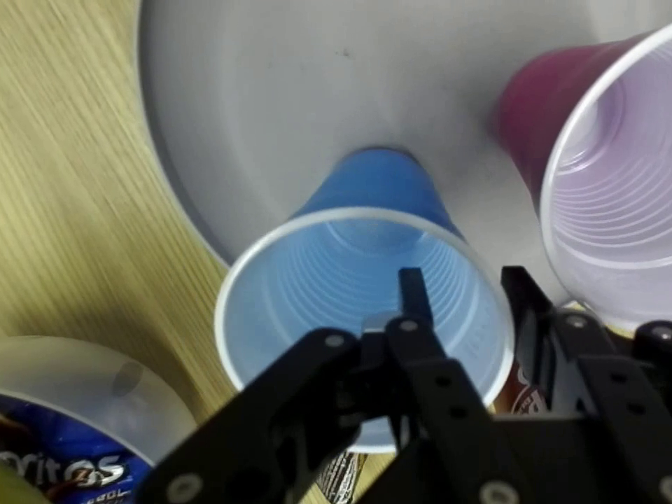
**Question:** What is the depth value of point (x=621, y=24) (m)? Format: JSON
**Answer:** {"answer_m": 0.218}

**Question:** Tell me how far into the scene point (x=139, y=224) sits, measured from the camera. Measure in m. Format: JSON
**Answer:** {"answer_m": 0.284}

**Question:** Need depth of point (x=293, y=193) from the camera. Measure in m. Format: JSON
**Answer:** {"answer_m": 0.266}

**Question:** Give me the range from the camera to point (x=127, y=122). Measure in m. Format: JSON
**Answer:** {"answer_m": 0.261}

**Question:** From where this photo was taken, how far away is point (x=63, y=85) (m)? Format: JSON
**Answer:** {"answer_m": 0.256}

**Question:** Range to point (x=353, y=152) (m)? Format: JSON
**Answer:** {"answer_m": 0.254}

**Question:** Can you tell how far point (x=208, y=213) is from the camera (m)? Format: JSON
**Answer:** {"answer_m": 0.266}

